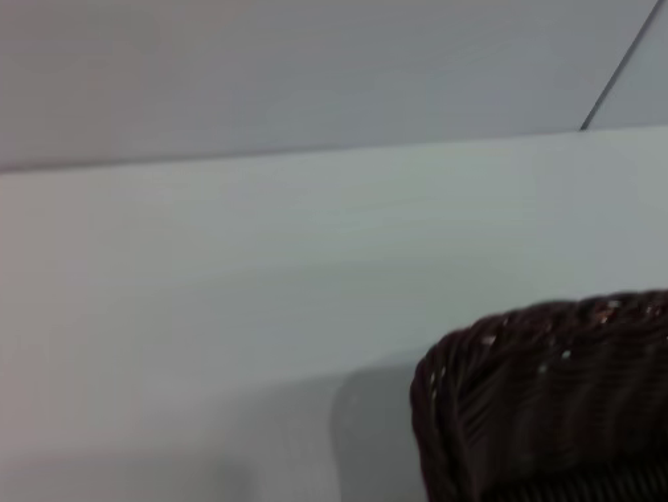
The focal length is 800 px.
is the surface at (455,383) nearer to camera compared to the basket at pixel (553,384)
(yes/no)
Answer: Yes
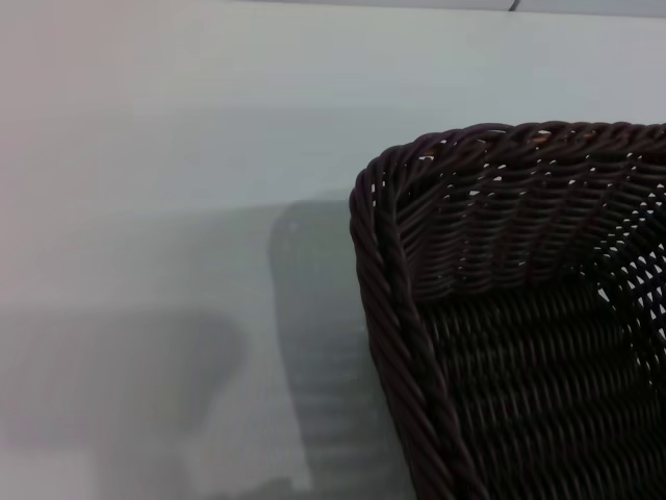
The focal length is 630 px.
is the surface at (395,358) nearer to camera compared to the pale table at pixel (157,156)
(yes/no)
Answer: Yes
